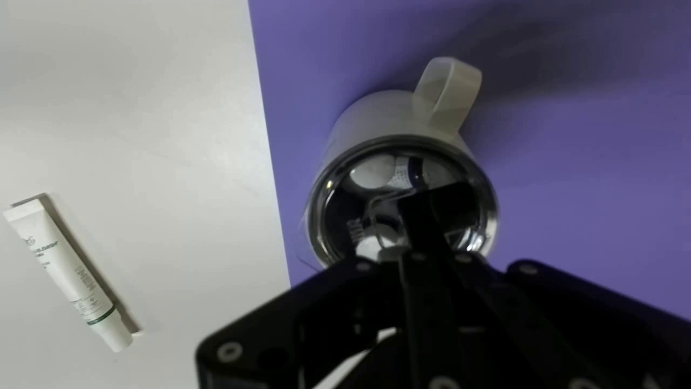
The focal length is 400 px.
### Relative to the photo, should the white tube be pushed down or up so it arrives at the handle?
up

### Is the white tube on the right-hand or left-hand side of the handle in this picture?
left

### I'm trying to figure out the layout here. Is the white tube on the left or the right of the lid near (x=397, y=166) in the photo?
left

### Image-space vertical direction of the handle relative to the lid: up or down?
up

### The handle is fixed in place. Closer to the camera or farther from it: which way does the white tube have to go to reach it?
closer

